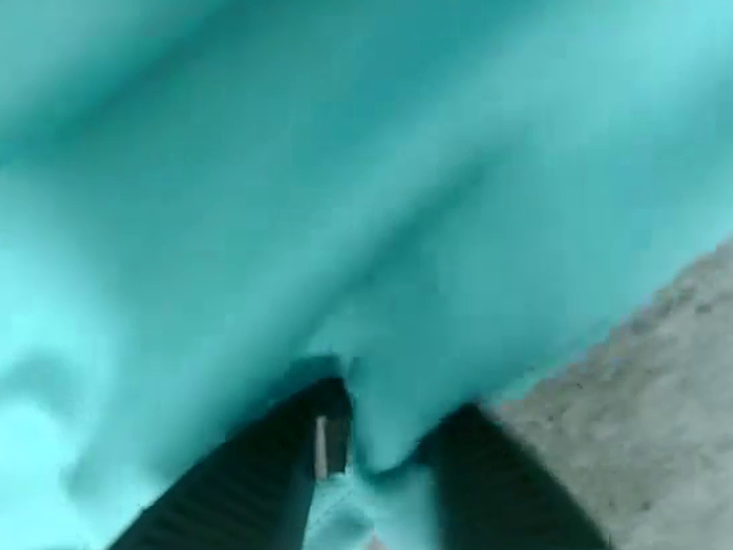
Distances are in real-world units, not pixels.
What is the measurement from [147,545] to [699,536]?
0.14 metres

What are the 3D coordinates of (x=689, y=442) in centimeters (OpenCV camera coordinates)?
(7.5, 3.9, 13.8)

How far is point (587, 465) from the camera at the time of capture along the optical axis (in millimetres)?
139

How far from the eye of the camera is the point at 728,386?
0.426ft

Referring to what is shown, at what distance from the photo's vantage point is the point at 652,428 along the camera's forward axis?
5.31 inches

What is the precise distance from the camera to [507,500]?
0.308 feet

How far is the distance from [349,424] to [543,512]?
0.04 metres

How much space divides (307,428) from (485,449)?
0.109ft

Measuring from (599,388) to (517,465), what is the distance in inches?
1.43

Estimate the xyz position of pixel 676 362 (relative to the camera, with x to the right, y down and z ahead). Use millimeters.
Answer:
(65, 18, 126)

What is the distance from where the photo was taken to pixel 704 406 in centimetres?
13.2

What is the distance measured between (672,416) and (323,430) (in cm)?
7.8

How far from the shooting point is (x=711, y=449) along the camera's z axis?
0.14 metres

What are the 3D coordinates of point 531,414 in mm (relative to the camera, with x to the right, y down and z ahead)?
(36, 30, 129)

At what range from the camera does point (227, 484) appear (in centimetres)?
9.7

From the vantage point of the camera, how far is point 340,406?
119mm

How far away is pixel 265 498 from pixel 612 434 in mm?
82

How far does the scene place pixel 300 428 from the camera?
112 millimetres
